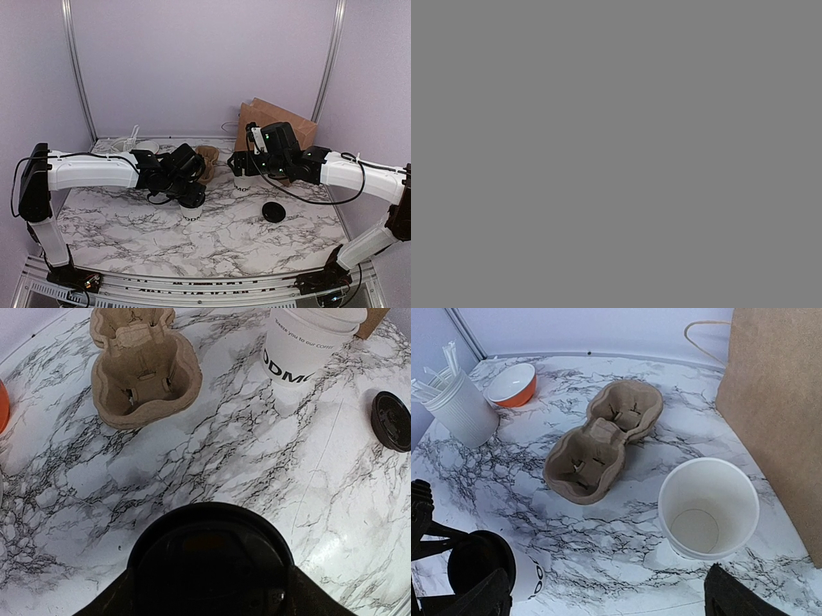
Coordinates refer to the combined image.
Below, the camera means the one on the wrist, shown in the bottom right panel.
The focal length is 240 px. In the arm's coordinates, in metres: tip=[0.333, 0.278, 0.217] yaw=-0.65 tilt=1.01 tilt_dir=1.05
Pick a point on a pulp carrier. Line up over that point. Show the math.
Pulp carrier: pixel (604, 440)
Going straight down, the gripper lands at: (640, 589)
Error right in the image ≈ -0.031 m
Error up in the image ≈ 0.191 m
Image right, in the arm's axes = (cos(yaw), sin(yaw)) = (cos(-0.65), sin(-0.65)) = (0.796, -0.605)
Image up, in the arm's axes = (-sin(yaw), cos(yaw)) = (0.605, 0.796)
Move = error right × image right + error up × image up = -0.031 × (0.796, -0.605) + 0.191 × (0.605, 0.796) = (0.091, 0.171) m
New position = tip + move = (0.333, 0.278) + (0.091, 0.171) = (0.424, 0.449) m
Length of the move = √(0.091² + 0.171²) = 0.194 m
Lined up before moving (within 0.02 m)? 0.194 ≥ 0.02, so no
